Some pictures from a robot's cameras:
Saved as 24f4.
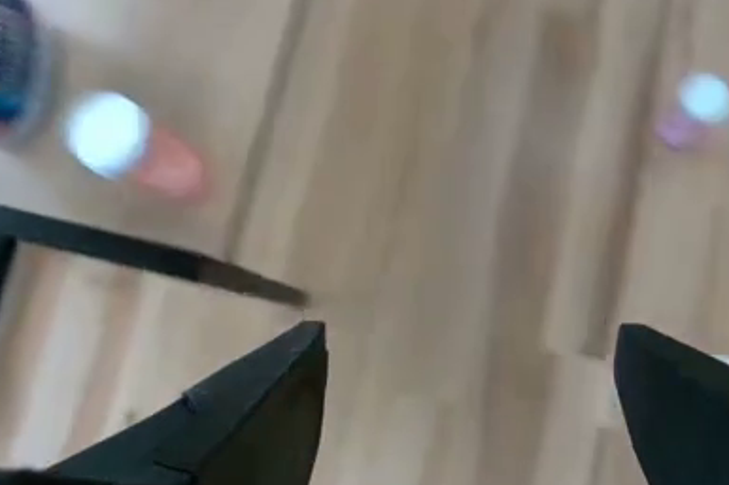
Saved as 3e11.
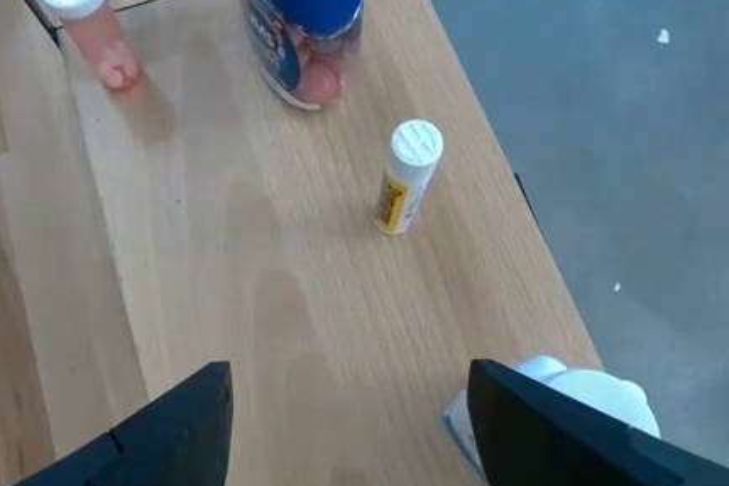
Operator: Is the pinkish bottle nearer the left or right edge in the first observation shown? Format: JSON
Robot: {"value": "right"}
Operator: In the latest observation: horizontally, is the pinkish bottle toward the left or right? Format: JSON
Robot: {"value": "left"}
